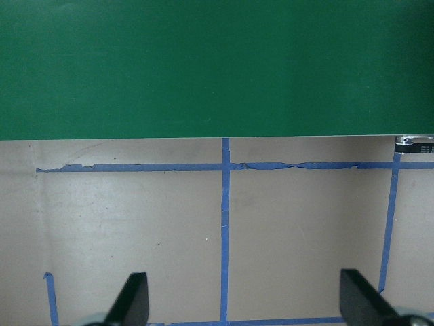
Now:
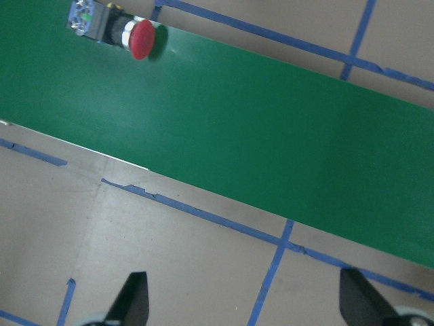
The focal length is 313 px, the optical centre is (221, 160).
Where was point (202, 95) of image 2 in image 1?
[89, 48]
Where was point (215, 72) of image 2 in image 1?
[93, 21]
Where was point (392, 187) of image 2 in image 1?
[293, 74]
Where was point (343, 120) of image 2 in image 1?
[228, 28]
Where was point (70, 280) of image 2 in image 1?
[46, 274]
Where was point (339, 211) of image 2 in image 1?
[254, 113]
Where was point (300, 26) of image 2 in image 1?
out of view
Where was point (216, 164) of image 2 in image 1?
[129, 110]
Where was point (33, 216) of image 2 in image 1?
out of view
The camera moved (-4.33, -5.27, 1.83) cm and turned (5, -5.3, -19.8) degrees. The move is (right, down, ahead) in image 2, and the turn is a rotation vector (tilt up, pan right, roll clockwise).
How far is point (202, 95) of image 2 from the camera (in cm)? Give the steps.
In image 1: (89, 48)
Lens distortion: small
With the camera's turn undone = (89, 48) rotated by (-5, 5.3, 19.8) degrees = (163, 49)
Shift in y = 49 - 95 = -46 px
Pixels from centre = 49 - 160 = -111 px
Depth = (focal length × move down - pixels from centre × move ahead) / shift = (313 × (-5.27) - (-111) × 1.83) / (-46) = (-1649.51 - (-203.13)) / (-46) = -1446.38 / (-46) = 31.4 cm
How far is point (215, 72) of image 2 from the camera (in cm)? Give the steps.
In image 1: (93, 21)
Lens distortion: small
With the camera's turn undone = (93, 21) rotated by (-5, 5.3, 19.8) degrees = (175, 27)
Shift in y = 27 - 72 = -45 px
Pixels from centre = 27 - 160 = -133 px
Depth = (focal length × move down - pixels from centre × move ahead) / shift = (313 × (-5.27) - (-133) × 1.83) / (-45) = (-1649.51 - (-243.39)) / (-45) = -1406.12 / (-45) = 31.2 cm
